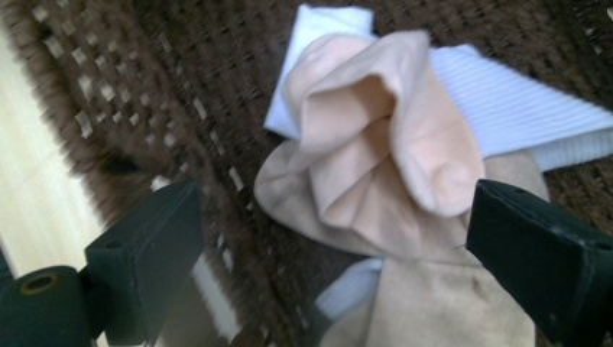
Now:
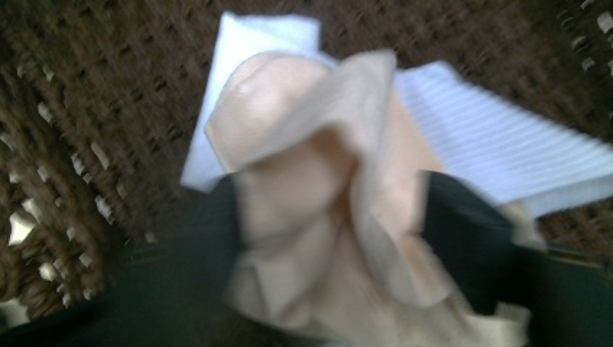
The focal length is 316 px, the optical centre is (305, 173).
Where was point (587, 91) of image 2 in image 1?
[598, 71]
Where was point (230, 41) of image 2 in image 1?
[304, 25]
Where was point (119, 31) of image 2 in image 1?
[221, 17]
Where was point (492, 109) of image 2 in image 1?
[507, 76]
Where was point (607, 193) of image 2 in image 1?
[608, 151]
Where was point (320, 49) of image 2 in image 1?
[372, 32]
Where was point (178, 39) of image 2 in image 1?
[264, 24]
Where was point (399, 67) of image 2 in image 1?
[433, 45]
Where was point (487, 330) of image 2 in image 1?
hidden
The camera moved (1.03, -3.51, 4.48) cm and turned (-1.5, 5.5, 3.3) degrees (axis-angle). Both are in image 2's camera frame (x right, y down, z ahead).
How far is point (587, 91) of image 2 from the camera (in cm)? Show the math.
Same point in image 1: (598, 71)
Lens distortion: small
Without the rotation = (598, 71) rotated by (1.5, -5.5, -3.3) degrees = (542, 55)
Shift in x = 542 - 587 = -45 px
Pixels from centre = 542 - 305 = 237 px
Depth = (focal length * move right - pixels from centre * move ahead) / shift = (316 * 1.03 - 237 * 4.48) / (-45) = (325.48 - 1061.76) / (-45) = -736.28 / (-45) = 16.4 cm
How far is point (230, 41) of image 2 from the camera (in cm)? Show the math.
Same point in image 1: (304, 25)
Lens distortion: small
Without the rotation = (304, 25) rotated by (1.5, -5.5, -3.3) degrees = (264, 15)
Shift in x = 264 - 230 = 34 px
Pixels from centre = 264 - 305 = -41 px
Depth = (focal length * move right - pixels from centre * move ahead) / shift = (316 * 1.03 - (-41) * 4.48) / 34 = (325.48 - (-183.68)) / 34 = 509.16 / 34 = 15.0 cm
